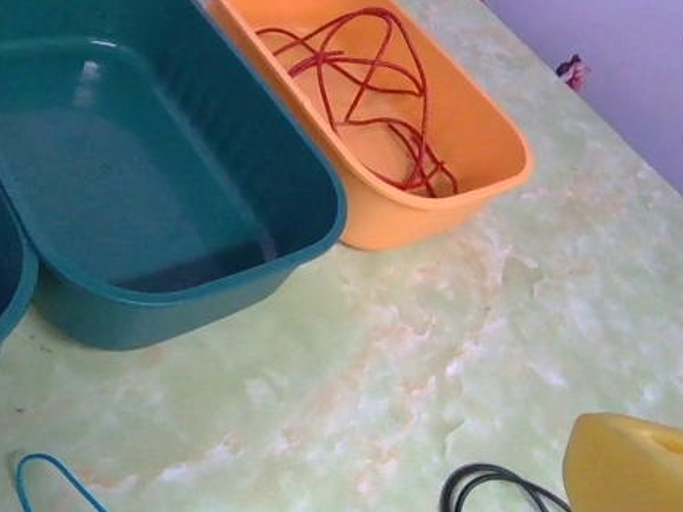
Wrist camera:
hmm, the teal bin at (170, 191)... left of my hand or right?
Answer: That's left.
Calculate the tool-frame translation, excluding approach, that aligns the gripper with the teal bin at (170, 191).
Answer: Move 5.2 cm to the left and 9.5 cm down.
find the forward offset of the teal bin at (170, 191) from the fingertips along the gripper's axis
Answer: It's 25.4 cm.
